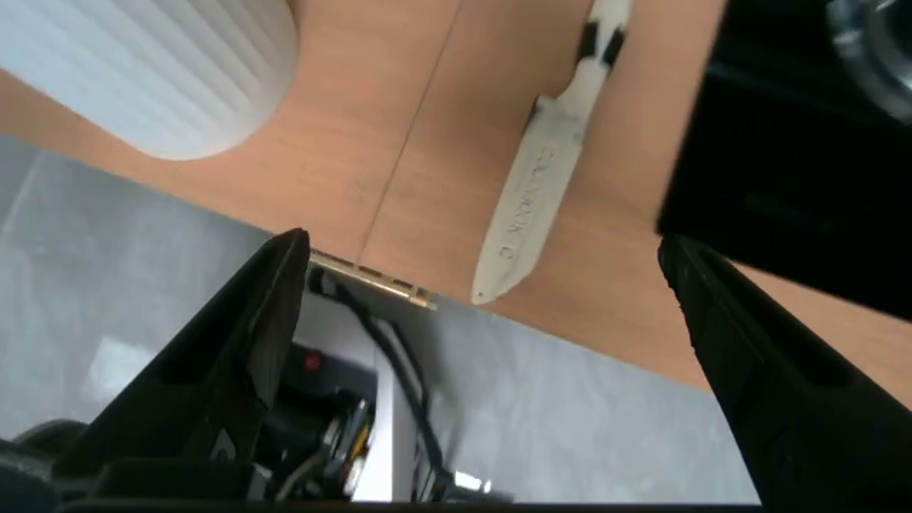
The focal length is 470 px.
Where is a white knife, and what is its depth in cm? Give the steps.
Position in the image: (549, 150)
Opposite edges: (521, 139), (576, 161)
Span in pixels = sqrt((576 - 521)^2 + (161 - 139)^2) = 59 px
True span: about 4.4 cm
Distance from the camera = focal length * true span / span in pixels = 470 * 4.4 / 59 = 35.1 cm
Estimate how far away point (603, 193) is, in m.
0.358
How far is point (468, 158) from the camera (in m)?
0.364
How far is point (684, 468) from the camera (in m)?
1.054
